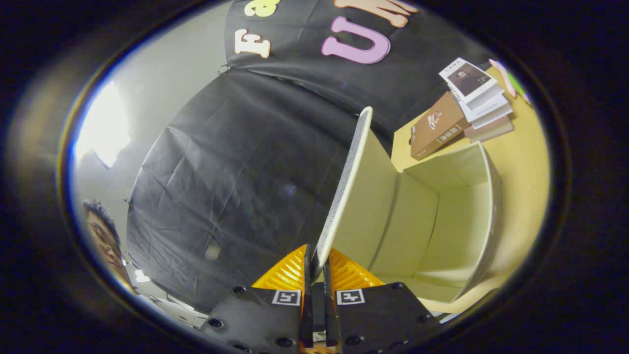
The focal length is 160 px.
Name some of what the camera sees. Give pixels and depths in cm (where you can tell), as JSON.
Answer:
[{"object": "black cloth wall", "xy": [236, 187], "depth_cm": 68.7}, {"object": "bright light", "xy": [100, 123]}, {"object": "yellow table", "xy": [526, 162]}, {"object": "storage box", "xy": [457, 216]}]

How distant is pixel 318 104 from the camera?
0.87m

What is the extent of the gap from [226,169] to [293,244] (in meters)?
0.52

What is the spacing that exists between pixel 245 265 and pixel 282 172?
1.774 feet

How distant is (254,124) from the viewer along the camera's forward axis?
0.78 meters

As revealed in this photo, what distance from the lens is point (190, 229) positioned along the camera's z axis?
576mm

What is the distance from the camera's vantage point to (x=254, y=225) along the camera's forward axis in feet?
2.17

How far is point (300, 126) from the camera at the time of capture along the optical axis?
2.750 feet

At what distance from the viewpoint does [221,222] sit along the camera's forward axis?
0.63m

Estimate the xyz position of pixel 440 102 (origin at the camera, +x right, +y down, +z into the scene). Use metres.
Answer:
(0.437, -0.333, 0.379)

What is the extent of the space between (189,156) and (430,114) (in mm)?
1153

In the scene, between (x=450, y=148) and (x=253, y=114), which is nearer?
(x=450, y=148)

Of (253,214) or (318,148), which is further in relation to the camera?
(318,148)

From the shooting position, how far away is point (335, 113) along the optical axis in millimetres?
879

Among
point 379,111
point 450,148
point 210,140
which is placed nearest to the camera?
point 450,148

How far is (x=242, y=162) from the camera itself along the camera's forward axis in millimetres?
722

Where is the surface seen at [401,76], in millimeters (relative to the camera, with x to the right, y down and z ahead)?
(420, -620, 556)

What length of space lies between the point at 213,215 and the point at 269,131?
0.57m
